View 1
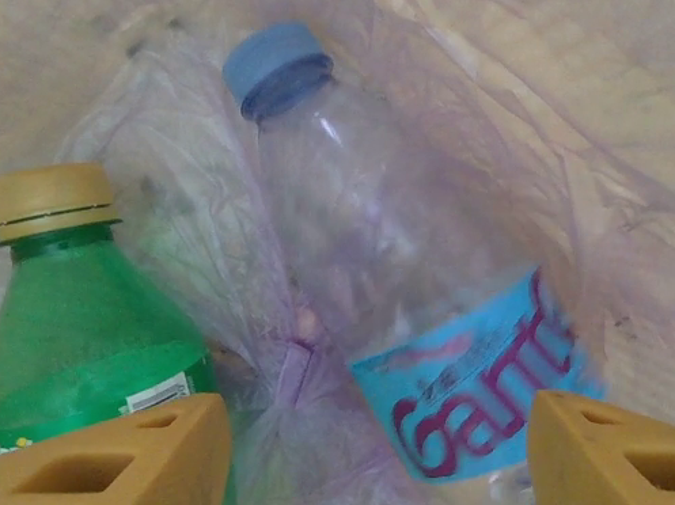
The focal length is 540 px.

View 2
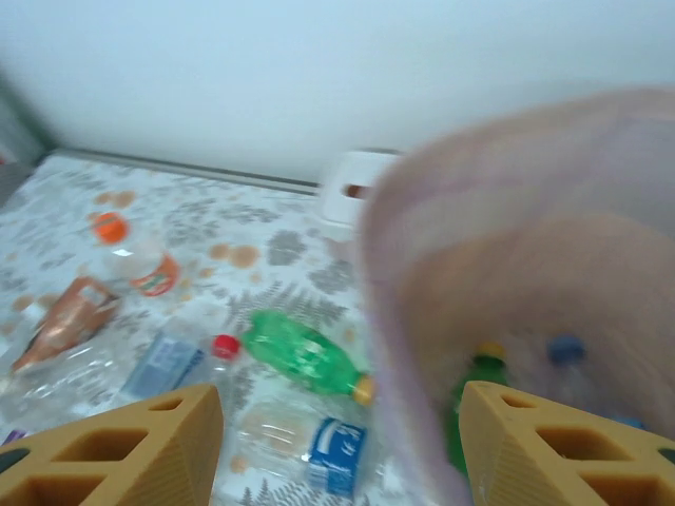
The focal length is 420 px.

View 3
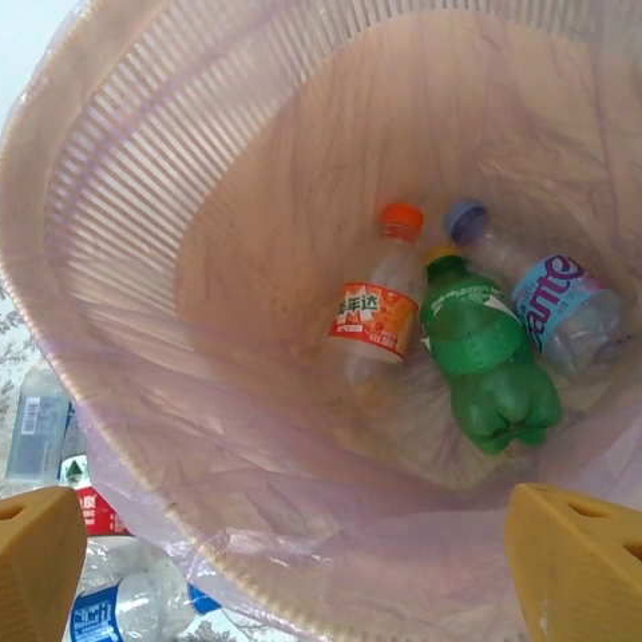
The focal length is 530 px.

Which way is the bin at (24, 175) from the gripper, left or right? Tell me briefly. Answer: Left, that's it.
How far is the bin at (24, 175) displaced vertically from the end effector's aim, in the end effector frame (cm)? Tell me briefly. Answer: I'd say 3 centimeters up.
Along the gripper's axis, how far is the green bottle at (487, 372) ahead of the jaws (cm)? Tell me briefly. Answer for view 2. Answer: It's 24 centimeters.
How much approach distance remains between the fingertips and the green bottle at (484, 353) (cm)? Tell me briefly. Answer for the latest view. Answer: 22 centimeters or so.
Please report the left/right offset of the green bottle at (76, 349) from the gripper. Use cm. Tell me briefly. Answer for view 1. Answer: Around 8 centimeters to the left.
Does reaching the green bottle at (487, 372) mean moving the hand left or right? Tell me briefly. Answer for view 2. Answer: I'm going with right.
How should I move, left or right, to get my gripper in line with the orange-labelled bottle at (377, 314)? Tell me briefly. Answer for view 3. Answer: I'd say right.
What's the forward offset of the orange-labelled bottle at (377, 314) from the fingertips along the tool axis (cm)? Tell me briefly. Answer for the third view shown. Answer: 26 centimeters forward.
